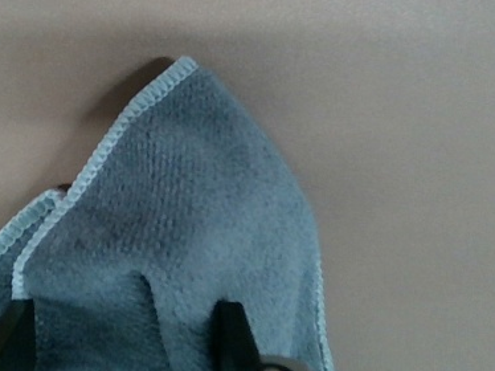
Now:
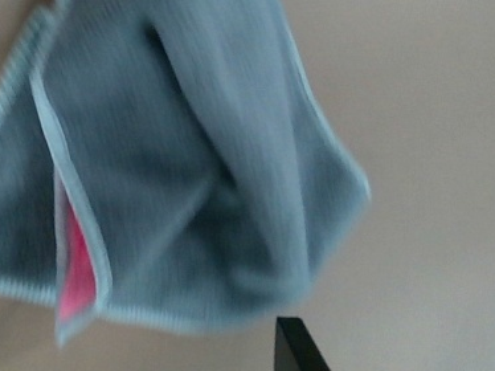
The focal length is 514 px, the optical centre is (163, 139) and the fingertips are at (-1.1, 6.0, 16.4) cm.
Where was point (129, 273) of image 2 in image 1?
out of view
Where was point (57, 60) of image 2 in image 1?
[40, 265]
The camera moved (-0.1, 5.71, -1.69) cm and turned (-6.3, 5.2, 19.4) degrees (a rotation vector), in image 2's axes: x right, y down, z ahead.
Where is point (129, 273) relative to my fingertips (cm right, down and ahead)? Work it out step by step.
Same point in image 1: out of view, so can't triangulate
Estimated depth ≈ 19.0 cm
Right of the camera = (x - centre x) · depth / focal length = (129 - 163) · 19.0 / 514 = -1.3 cm
Down from the camera = (y - centre y) · depth / focal length = (273 - 139) · 19.0 / 514 = 5.0 cm
Offset = (right, down, depth) - fingertips = (-1.3, 5.0, 19.0) - (-1.1, 6.0, 16.4) = (-0.2, -1.0, 2.6) cm
Would the fingertips close on that exact spot? no
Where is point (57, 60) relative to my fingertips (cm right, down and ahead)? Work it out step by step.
Same point in image 1: (40, 265)
Lens distortion: small
Without the rotation = (40, 265) rotated by (6.3, -5.2, -19.4) degrees = (34, 251)
Disparity in y = 251 - 60 = 191 px
Pixels from centre = 251 - 139 = 112 px
Depth = (focal length · move down - pixels from centre · move ahead) / disparity = (514 · 5.71 - 112 · (-1.69)) / 191 = (2934.94 - (-189.28)) / 191 = 3124.22 / 191 = 16.4 cm
Right of the camera = (x - centre x) · depth / focal length = (57 - 163) · 16.4 / 514 = -3.4 cm
Down from the camera = (y - centre y) · depth / focal length = (60 - 139) · 16.4 / 514 = -2.5 cm
Offset = (right, down, depth) - fingertips = (-3.4, -2.5, 16.4) - (-1.1, 6.0, 16.4) = (-2.3, -8.5, 0.0) cm
Would the fingertips close on that exact spot? no
